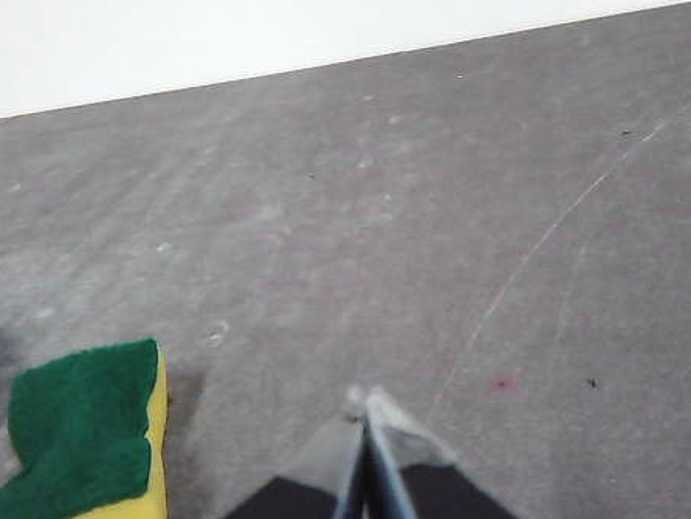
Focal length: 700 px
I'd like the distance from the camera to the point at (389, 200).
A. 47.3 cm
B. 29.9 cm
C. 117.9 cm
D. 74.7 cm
A
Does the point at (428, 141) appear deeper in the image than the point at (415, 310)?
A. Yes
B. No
A
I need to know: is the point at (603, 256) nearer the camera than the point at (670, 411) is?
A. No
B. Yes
A
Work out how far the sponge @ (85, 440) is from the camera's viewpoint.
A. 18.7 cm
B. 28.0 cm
B
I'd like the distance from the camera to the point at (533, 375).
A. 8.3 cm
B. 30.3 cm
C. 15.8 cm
B
